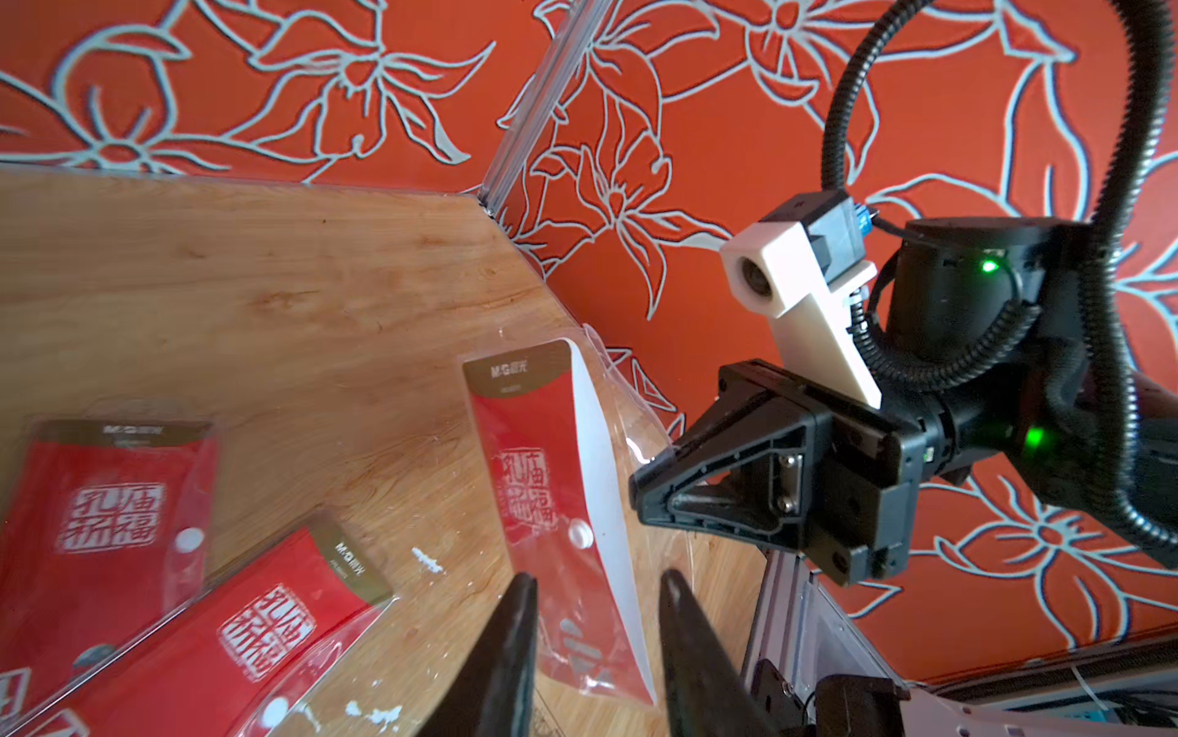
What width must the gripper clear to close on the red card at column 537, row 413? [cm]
5.6 cm.
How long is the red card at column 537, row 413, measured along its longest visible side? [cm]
15.3 cm.
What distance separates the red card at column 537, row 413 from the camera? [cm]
17.4 cm.
